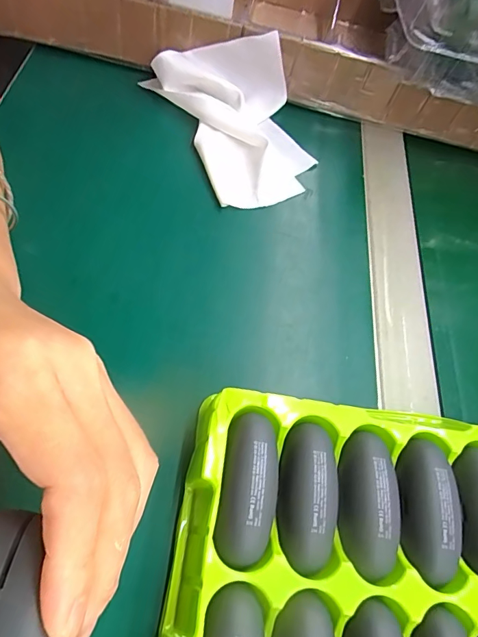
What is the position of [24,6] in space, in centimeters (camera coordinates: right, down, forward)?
(-17.6, -25.7, 34.4)

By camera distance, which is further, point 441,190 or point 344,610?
point 441,190

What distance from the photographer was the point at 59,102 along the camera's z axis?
34.7 centimetres

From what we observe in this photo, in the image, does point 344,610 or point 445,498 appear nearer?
point 344,610

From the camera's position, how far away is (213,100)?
346mm

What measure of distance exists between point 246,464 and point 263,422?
0.024 m

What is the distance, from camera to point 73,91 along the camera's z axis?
0.353m

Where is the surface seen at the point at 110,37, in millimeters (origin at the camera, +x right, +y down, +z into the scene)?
(-108, -237, 352)

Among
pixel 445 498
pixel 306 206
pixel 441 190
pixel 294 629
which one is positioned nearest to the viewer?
pixel 294 629

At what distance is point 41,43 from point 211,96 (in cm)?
15.5

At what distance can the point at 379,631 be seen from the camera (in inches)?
6.88

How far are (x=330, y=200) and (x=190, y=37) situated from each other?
18.1cm

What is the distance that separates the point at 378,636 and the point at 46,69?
1.456 feet

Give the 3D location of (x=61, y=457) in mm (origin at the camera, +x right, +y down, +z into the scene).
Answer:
(-51, 40, 120)

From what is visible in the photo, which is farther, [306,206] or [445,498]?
[306,206]

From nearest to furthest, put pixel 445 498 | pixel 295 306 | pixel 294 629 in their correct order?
pixel 294 629, pixel 445 498, pixel 295 306

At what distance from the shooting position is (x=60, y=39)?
360 millimetres

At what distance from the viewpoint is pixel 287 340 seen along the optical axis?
266mm

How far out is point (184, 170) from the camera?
330 millimetres

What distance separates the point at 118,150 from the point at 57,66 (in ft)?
0.319

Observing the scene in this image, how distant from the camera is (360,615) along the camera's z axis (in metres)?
0.181

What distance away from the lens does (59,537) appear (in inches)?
4.63

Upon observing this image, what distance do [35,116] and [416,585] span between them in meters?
0.402
